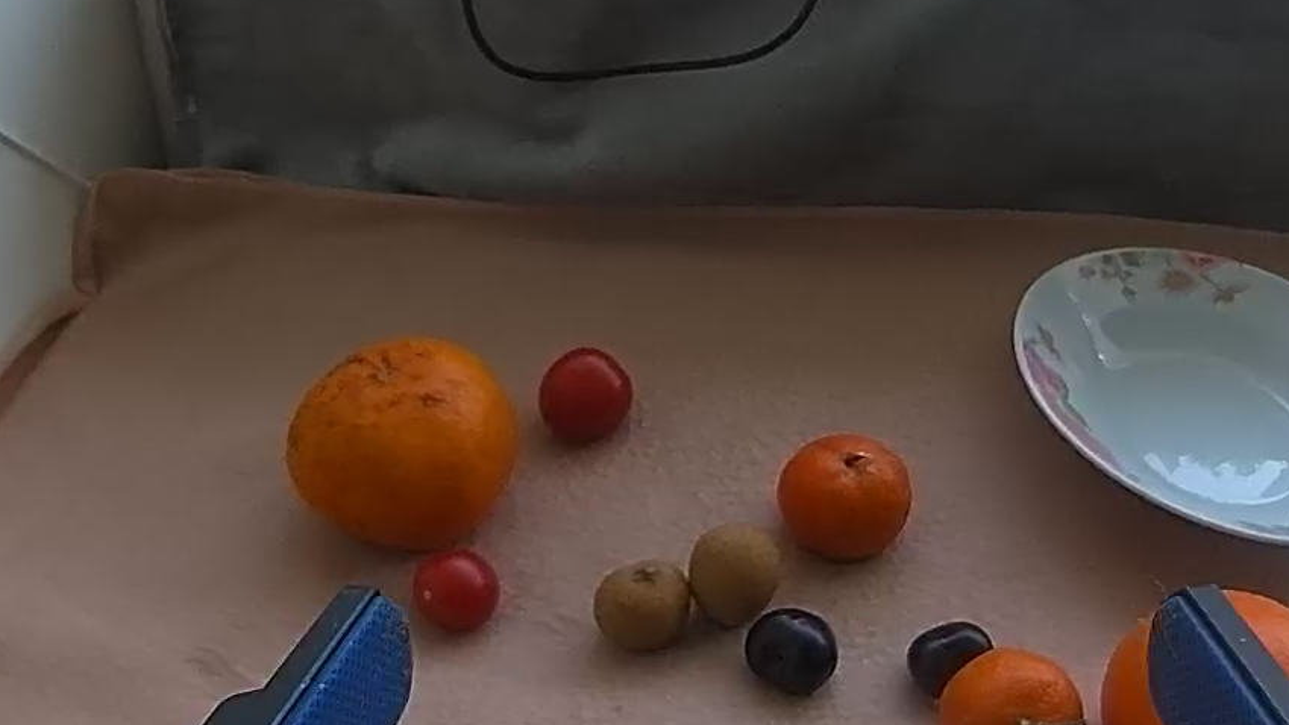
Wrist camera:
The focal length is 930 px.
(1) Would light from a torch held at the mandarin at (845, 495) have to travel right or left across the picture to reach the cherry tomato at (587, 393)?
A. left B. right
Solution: A
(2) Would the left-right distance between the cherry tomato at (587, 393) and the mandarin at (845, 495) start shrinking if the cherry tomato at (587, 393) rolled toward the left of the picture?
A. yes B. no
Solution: B
